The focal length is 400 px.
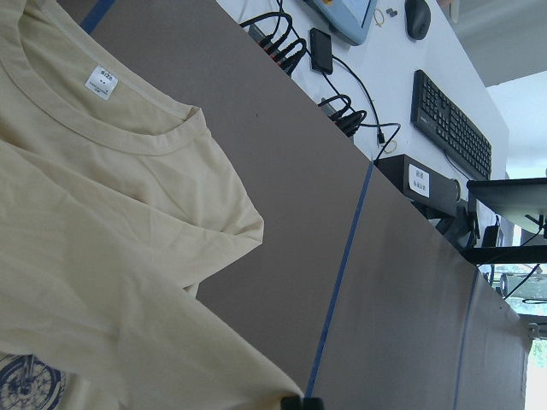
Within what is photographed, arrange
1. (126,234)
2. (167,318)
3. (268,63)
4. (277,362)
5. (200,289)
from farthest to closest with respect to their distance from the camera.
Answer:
(268,63) > (277,362) > (200,289) > (126,234) > (167,318)

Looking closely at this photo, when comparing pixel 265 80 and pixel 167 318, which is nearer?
pixel 167 318

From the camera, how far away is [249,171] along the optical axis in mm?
445

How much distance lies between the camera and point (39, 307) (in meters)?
0.223

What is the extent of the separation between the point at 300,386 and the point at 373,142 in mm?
505

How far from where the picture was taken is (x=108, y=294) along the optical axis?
216 mm

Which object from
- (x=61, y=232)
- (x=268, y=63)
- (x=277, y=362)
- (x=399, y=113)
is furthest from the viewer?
(x=399, y=113)

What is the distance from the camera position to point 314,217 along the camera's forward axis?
1.674 feet

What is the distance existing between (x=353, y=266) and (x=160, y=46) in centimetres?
36.8

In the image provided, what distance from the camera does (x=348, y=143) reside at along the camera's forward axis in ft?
1.886

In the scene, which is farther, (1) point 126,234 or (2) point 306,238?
(2) point 306,238

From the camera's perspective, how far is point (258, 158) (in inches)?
17.95

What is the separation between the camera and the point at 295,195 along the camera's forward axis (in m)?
0.491

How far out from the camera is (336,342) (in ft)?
1.697

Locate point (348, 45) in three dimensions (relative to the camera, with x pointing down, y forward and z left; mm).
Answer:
(-315, 775, -145)

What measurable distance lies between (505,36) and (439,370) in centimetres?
192.7

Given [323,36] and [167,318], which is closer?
[167,318]

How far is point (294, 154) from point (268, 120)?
0.177 feet

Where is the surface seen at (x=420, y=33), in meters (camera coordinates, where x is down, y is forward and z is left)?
(-0.421, 0.962, -0.356)

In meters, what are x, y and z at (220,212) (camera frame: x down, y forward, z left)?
(0.005, 0.411, 0.055)

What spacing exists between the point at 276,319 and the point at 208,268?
12.4cm

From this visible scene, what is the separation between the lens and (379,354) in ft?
1.903

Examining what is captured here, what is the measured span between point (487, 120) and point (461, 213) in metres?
0.494
